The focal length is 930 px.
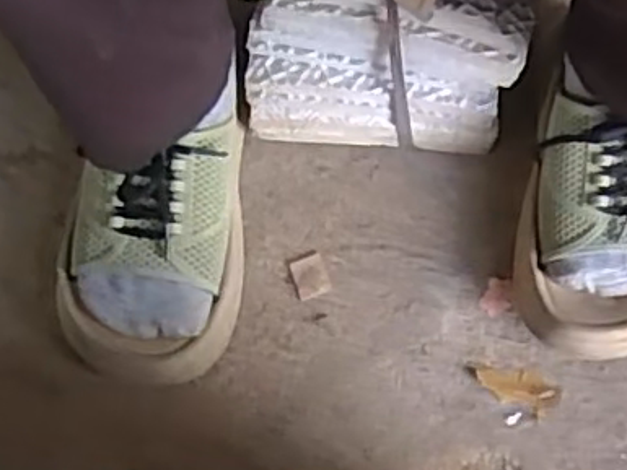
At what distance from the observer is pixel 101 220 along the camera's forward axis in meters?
0.54

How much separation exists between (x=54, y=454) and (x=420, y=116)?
0.948 feet

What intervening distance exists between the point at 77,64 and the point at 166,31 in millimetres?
59

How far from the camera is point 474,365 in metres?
0.54

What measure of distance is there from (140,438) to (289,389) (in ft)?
0.29

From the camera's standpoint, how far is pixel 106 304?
1.754 ft

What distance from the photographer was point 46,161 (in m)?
0.62

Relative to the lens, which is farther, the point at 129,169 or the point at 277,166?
the point at 277,166

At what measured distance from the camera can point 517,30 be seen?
51.5 cm

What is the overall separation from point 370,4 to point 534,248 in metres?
0.17

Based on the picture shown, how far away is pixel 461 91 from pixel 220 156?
150 millimetres

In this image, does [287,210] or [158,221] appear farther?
[287,210]

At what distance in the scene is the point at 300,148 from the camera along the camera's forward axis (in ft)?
1.98

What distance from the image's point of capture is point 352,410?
536 millimetres

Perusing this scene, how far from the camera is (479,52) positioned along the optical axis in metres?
0.52

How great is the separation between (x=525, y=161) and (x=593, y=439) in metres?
0.18

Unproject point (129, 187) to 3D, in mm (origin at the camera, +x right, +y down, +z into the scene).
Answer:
(-98, -26, 513)

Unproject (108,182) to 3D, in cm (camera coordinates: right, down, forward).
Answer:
(-11.4, -3.0, 53.6)

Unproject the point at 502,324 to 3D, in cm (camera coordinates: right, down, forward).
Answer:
(11.4, 5.3, 55.4)

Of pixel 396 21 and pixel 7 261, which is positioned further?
pixel 7 261

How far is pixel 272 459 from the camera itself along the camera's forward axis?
20.84 inches
